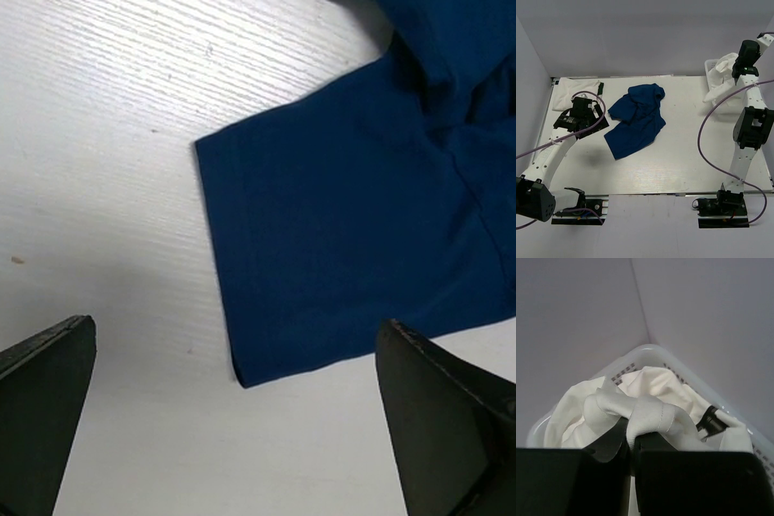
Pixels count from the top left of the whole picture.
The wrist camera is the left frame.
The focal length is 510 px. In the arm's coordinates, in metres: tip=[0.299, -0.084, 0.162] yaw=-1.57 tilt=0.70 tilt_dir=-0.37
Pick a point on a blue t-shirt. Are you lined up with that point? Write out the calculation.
Blue t-shirt: pixel (390, 205)
Going straight down, the gripper lands at: (166, 241)
Gap right in the picture: about 0.138 m
Gap up in the picture: about 0.018 m
Picture right, in the arm's axes = (cos(yaw), sin(yaw)) = (cos(-1.57), sin(-1.57)) = (0.001, -1.000)
Picture up, in the arm's axes = (-sin(yaw), cos(yaw)) = (1.000, 0.001)
Move = gap right * picture right + gap up * picture up = 0.138 * (0.001, -1.000) + 0.018 * (1.000, 0.001) = (0.018, -0.138) m
New position = tip + move = (0.299, -0.084) + (0.018, -0.138) = (0.317, -0.222) m
Distance to move = sqrt(0.018^2 + (-0.138)^2) = 0.139 m
Lined up (within 0.02 m)? 0.139 >= 0.02, so no
